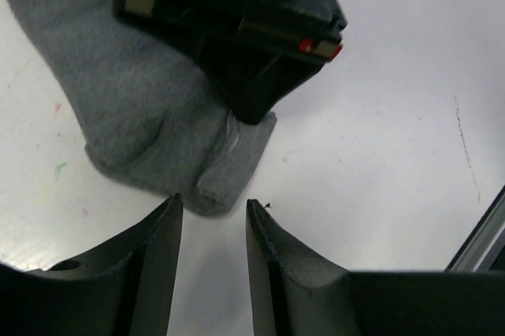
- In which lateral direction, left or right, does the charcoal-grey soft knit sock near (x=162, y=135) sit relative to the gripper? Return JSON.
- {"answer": "left"}
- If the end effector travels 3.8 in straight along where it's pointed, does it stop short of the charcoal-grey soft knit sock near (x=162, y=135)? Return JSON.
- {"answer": false}
